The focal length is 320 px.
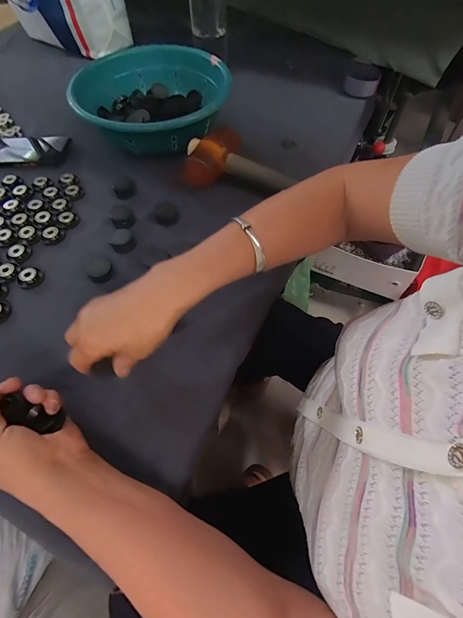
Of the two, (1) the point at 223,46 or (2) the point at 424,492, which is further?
(1) the point at 223,46

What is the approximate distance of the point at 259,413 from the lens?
814 millimetres

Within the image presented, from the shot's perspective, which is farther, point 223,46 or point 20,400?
point 223,46

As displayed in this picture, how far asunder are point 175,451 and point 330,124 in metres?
0.796

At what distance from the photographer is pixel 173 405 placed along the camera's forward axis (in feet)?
1.159

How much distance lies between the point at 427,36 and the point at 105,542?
3.084 ft

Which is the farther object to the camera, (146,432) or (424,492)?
(146,432)

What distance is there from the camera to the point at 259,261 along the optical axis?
30.2 centimetres

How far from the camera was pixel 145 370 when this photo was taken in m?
0.363

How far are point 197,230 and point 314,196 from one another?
20.6 centimetres

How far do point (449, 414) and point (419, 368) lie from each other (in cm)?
3.3

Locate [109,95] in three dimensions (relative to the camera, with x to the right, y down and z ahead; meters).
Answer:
(-0.227, -0.396, 0.593)

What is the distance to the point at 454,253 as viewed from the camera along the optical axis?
22.7cm

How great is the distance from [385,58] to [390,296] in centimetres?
55.6

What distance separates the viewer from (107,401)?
1.127 feet

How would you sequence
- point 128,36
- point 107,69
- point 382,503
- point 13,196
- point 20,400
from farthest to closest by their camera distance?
point 128,36
point 107,69
point 13,196
point 20,400
point 382,503

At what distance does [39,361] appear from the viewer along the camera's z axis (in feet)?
1.218

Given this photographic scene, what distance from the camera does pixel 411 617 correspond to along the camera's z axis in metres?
0.156

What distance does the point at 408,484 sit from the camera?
0.190 metres

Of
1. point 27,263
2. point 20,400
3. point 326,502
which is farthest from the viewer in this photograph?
point 27,263

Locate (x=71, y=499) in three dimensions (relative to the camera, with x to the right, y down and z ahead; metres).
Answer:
(-0.127, 0.151, 0.254)

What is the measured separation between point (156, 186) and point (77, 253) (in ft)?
0.569

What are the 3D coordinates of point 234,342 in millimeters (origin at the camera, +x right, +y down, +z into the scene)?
(3, 40, 377)
